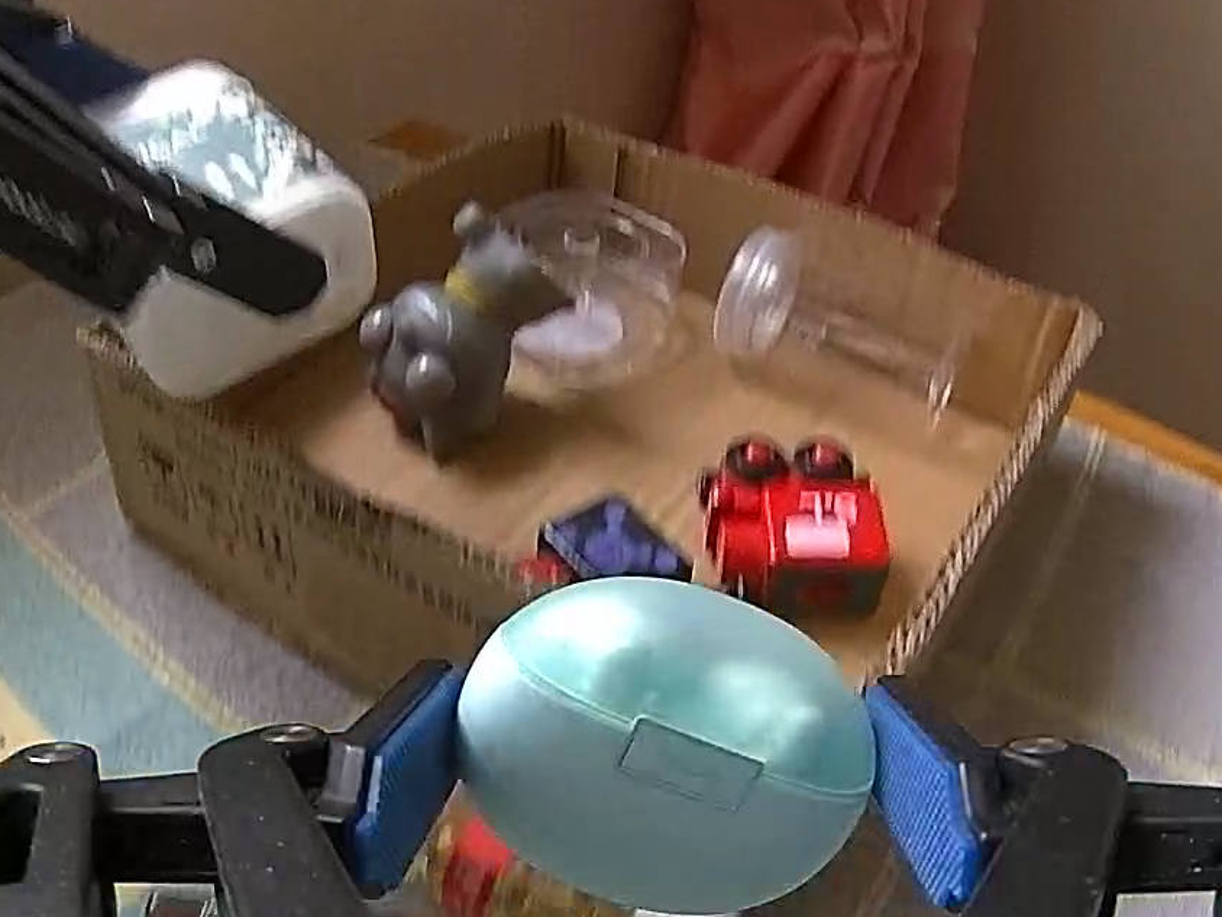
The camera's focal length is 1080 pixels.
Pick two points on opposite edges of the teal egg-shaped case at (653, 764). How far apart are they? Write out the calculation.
Actual size ≈ 3.9 cm
Endpoints: (590, 891), (735, 600)
Size in the image = √((735 - 590)² + (891 - 600)²) = 325 px
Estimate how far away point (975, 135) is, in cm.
108.2
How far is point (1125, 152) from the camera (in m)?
0.996
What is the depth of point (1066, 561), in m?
0.382
